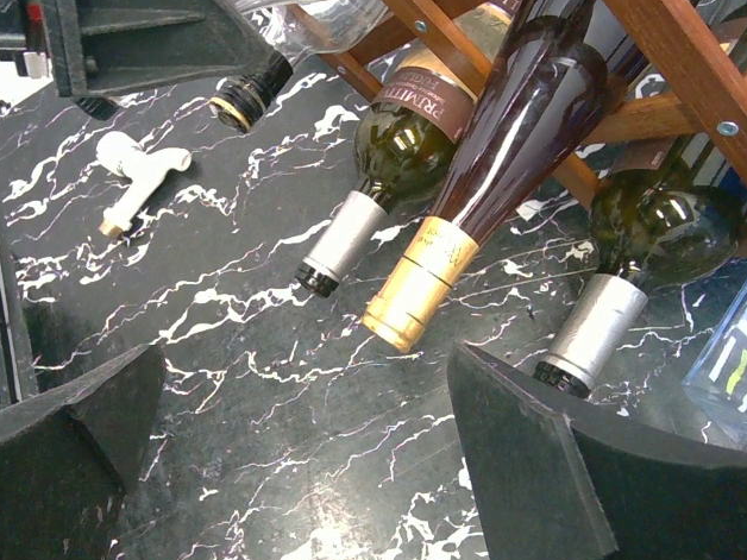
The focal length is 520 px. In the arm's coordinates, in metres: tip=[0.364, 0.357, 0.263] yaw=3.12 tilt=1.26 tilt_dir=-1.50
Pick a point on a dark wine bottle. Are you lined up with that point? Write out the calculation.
Dark wine bottle: pixel (409, 130)
Going straight down, the gripper lands at: (403, 430)
Gap right in the image ≈ 0.029 m
Gap up in the image ≈ 0.168 m
Image right, in the arm's axes = (cos(yaw), sin(yaw)) = (cos(3.12), sin(3.12)) = (-1.000, 0.022)
Image up, in the arm's axes = (-sin(yaw), cos(yaw)) = (-0.022, -1.000)
Move = gap right × image right + gap up × image up = 0.029 × (-1.000, 0.022) + 0.168 × (-0.022, -1.000) = (-0.033, -0.167) m
Goal = tip + move = (0.364, 0.357) + (-0.033, -0.167) = (0.331, 0.190) m
Length of the move = √((-0.033)² + (-0.167)²) = 0.170 m
Lined up (within 0.02 m)? 0.170 ≥ 0.02, so no
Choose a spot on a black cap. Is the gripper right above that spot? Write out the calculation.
Black cap: pixel (315, 281)
Going straight down, the gripper lands at: (403, 430)
Gap right in the image ≈ -0.038 m
Gap up in the image ≈ 0.084 m
Image right, in the arm's axes = (cos(yaw), sin(yaw)) = (cos(3.12), sin(3.12)) = (-1.000, 0.022)
Image up, in the arm's axes = (-sin(yaw), cos(yaw)) = (-0.022, -1.000)
Move = gap right × image right + gap up × image up = -0.038 × (-1.000, 0.022) + 0.084 × (-0.022, -1.000) = (0.036, -0.085) m
Goal = tip + move = (0.364, 0.357) + (0.036, -0.085) = (0.400, 0.272) m
Length of the move = √(0.036² + (-0.085)²) = 0.092 m
Lined up (within 0.02 m)? 0.092 ≥ 0.02, so no
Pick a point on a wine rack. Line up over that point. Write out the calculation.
Wine rack: pixel (724, 104)
Going straight down, the gripper lands at: (403, 430)
Gap right in the image ≈ 0.158 m
Gap up in the image ≈ 0.105 m
Image right, in the arm's axes = (cos(yaw), sin(yaw)) = (cos(3.12), sin(3.12)) = (-1.000, 0.022)
Image up, in the arm's axes = (-sin(yaw), cos(yaw)) = (-0.022, -1.000)
Move = gap right × image right + gap up × image up = 0.158 × (-1.000, 0.022) + 0.105 × (-0.022, -1.000) = (-0.160, -0.102) m
Goal = tip + move = (0.364, 0.357) + (-0.160, -0.102) = (0.204, 0.255) m
Length of the move = √((-0.160)² + (-0.102)²) = 0.190 m
Lined up before moving (within 0.02 m)? 0.190 ≥ 0.02, so no
